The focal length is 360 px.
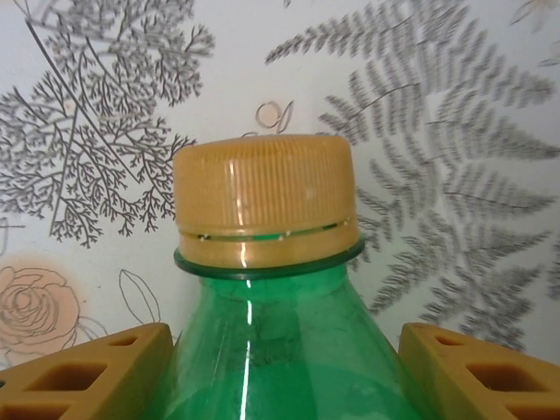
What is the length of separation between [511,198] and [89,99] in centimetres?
14.1

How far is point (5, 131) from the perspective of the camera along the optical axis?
98 mm

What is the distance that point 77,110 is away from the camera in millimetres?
100

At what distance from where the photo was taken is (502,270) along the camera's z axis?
0.131m

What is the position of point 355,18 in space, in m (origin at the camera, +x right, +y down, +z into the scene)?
(0.023, -0.058, 0.110)

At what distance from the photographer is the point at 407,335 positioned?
0.088 meters

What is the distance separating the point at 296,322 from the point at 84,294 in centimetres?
7.1

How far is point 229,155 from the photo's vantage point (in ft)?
0.233

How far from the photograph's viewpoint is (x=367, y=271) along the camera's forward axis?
122mm

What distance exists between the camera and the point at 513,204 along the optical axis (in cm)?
12.8

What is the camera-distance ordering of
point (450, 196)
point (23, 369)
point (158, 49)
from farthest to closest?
point (450, 196)
point (158, 49)
point (23, 369)

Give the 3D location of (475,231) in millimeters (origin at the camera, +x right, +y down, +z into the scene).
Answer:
(69, 8, 127)

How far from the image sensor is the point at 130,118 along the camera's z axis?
103 millimetres

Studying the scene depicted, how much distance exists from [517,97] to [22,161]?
156 millimetres

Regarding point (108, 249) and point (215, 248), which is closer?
point (215, 248)

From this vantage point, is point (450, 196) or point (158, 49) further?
point (450, 196)
